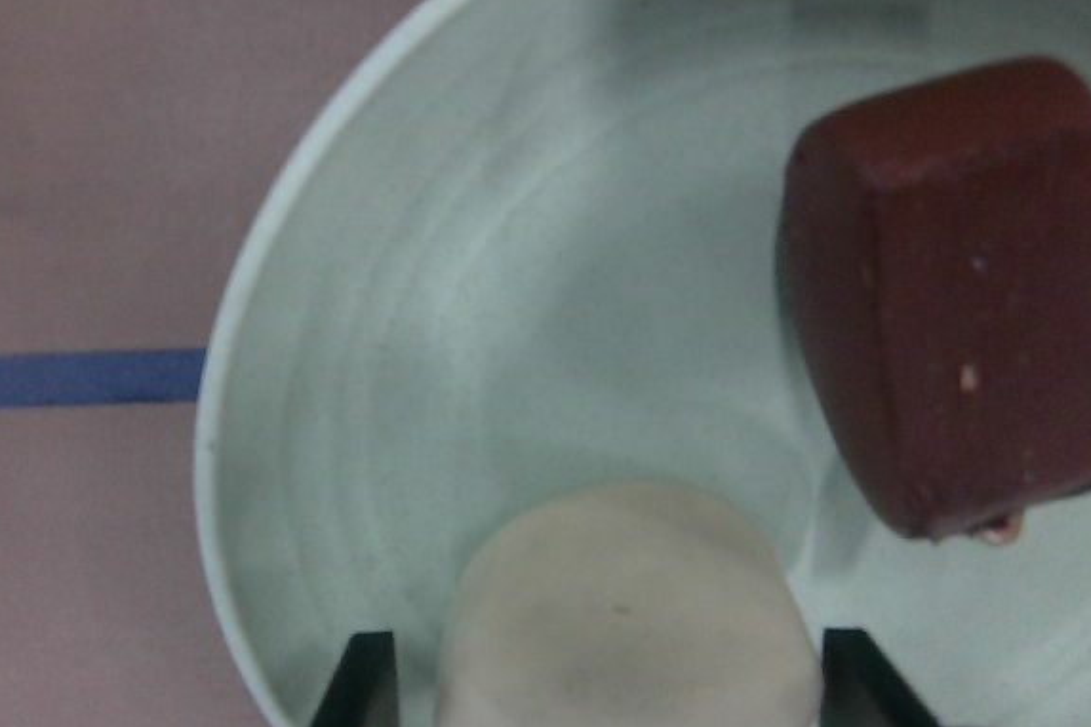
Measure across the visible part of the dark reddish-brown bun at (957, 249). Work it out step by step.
True size ≈ 5.7 cm
Edge pixels: (911, 85), (1029, 505)
Size in the image = √((1029 - 911)² + (505 - 85)²) = 436 px
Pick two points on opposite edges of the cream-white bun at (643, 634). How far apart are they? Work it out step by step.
True size ≈ 5.7 cm
Edge pixels: (439, 697), (788, 590)
Size in the image = √((788 - 439)² + (697 - 590)²) = 365 px
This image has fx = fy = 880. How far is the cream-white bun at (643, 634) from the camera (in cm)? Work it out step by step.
Depth = focal length × true size / size in the image = 880 × 5.7 / 365 = 13.7 cm
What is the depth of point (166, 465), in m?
0.16
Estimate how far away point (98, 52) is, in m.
0.13
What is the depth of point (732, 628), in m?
0.13
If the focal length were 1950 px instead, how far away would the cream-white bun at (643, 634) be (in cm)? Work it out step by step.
Depth = focal length × true size / size in the image = 1950 × 5.7 / 365 = 30.5 cm
